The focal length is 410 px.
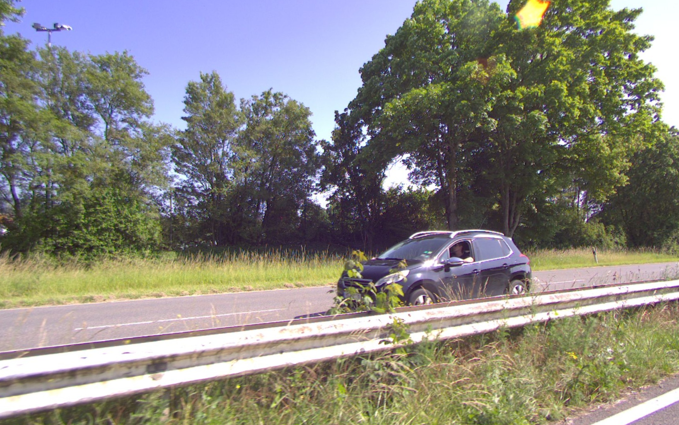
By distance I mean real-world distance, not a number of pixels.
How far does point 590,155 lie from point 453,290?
27.5 meters

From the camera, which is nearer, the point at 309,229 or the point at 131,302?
the point at 131,302

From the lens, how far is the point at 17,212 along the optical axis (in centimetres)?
2158

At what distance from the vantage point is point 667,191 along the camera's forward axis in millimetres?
37235

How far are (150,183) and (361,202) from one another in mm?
14810

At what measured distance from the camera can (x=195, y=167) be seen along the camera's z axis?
2689 cm

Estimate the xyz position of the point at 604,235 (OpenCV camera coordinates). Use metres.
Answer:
(32.49, 2.71, 51.82)

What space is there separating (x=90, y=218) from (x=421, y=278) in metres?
19.9

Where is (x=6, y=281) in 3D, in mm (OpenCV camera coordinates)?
(-9060, 1794, 10578)

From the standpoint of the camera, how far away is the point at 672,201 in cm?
3637

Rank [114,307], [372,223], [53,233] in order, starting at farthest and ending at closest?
1. [372,223]
2. [53,233]
3. [114,307]

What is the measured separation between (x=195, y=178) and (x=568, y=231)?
140 ft

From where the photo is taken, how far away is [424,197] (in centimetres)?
3715

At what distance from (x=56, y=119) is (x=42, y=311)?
45.7ft

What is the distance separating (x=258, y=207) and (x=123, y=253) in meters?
10.9

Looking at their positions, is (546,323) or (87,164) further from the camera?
(87,164)

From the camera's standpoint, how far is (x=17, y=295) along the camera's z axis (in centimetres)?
1058

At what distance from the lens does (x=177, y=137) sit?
1089 inches

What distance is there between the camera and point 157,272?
42.7 ft

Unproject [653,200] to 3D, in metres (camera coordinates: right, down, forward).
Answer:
(29.13, -1.04, 39.43)

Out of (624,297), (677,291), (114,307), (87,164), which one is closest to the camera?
(624,297)

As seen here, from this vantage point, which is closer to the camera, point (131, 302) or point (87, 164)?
point (131, 302)

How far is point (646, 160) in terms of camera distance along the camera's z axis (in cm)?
3823
